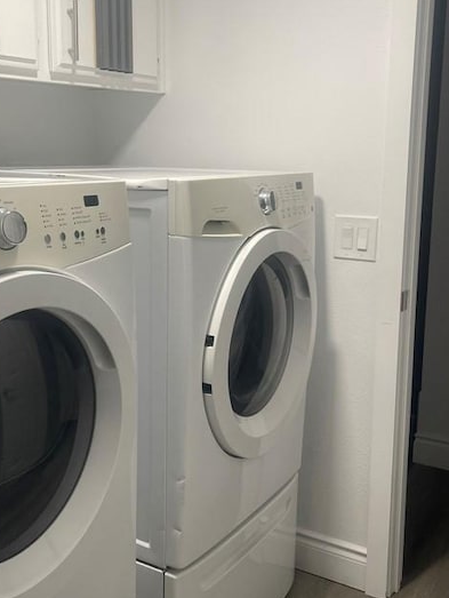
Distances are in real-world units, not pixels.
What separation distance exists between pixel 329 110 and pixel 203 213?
75 centimetres

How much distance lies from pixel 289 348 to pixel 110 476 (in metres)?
0.80

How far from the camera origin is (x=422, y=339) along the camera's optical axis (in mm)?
3015

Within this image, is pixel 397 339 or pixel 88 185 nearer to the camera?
pixel 88 185

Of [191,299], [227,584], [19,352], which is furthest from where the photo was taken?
[227,584]

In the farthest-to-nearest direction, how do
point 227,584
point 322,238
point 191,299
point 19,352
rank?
point 322,238, point 227,584, point 191,299, point 19,352

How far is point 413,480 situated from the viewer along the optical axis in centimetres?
297

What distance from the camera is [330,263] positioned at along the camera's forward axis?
2141mm

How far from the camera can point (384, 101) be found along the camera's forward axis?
1984 mm

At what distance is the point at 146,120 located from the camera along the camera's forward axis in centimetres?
239

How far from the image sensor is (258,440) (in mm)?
1792

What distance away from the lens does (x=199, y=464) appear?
161 cm

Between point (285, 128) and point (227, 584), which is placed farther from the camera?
point (285, 128)

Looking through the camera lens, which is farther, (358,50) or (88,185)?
(358,50)

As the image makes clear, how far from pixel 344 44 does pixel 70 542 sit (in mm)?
1527

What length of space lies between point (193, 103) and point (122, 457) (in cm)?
135

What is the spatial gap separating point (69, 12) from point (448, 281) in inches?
73.8

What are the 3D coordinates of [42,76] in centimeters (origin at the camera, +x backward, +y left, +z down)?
(-176, 46, -57)

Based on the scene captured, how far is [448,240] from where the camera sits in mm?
2917

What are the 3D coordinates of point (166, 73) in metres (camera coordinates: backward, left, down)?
(-2.31, 0.19, -0.74)

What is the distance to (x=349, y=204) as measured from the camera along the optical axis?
2083 mm

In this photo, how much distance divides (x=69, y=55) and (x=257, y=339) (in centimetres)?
90

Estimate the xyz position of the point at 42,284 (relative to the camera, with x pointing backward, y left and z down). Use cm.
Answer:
(-107, 28, -2)
